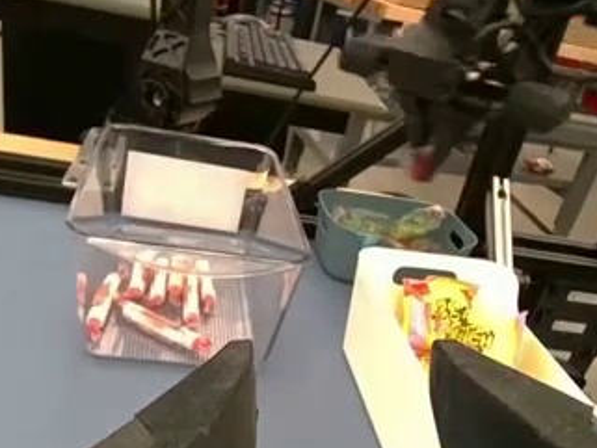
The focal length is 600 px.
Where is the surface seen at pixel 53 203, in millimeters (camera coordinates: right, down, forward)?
(-248, -20, 607)

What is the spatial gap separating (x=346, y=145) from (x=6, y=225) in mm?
636

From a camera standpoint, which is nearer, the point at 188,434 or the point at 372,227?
the point at 188,434

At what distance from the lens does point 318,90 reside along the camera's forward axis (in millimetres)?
1034

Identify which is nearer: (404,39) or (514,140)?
(404,39)

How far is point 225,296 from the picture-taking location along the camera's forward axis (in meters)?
0.39

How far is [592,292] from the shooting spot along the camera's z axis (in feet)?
2.41

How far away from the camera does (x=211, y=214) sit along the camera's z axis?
59.5cm

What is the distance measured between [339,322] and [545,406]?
0.45m

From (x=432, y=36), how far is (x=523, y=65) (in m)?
0.08

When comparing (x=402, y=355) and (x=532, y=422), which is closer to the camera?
(x=532, y=422)

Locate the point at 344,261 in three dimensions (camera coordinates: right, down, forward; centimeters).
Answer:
(4.4, 3.6, 58.0)

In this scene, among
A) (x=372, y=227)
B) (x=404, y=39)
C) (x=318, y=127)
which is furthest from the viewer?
(x=318, y=127)

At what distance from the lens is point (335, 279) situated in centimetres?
59.1

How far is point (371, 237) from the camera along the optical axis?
57.0 centimetres

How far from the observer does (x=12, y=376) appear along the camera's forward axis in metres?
0.38

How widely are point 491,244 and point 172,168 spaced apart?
338 mm

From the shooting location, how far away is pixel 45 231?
1.813 ft

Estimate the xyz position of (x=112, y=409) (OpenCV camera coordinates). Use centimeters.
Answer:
(-11.7, 11.7, 36.8)

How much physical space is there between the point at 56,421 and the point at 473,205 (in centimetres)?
48.6

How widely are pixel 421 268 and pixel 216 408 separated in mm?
429

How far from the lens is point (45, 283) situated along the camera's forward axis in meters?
0.48

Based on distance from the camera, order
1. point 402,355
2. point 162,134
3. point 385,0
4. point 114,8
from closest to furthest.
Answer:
1. point 402,355
2. point 162,134
3. point 114,8
4. point 385,0
